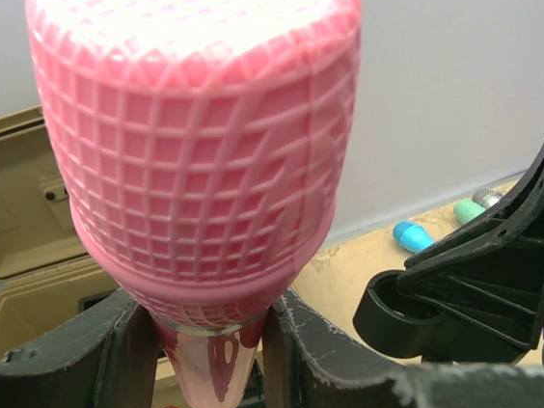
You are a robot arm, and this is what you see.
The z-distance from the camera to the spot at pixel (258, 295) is 8.1 cm.
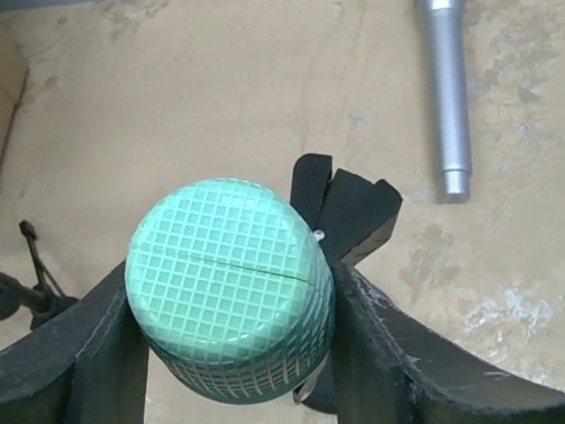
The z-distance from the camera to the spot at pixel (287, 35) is 58.3 cm.
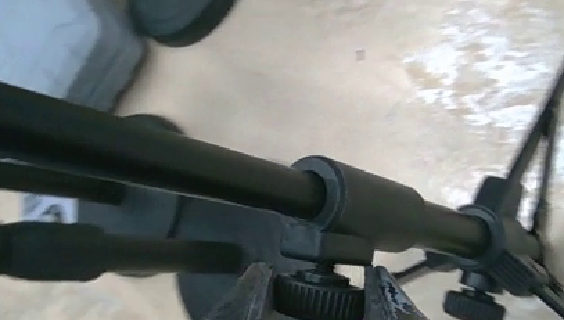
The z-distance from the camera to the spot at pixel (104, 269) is 26.3 cm.
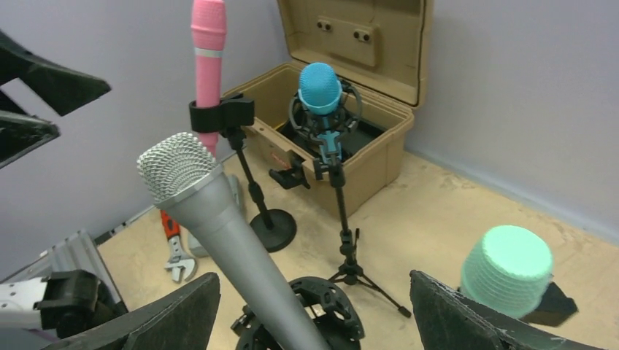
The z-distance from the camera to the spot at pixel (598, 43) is 46.2 cm.
